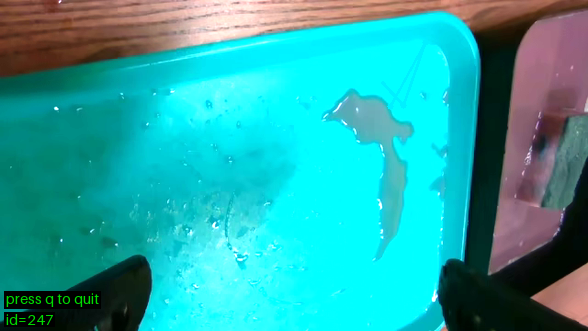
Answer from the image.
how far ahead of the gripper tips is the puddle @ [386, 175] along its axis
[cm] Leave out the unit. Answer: 13.3
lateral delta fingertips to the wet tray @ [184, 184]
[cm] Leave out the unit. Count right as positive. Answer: -6.3
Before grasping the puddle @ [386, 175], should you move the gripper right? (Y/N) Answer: Y
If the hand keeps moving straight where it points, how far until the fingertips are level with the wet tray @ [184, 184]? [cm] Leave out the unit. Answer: 7.9
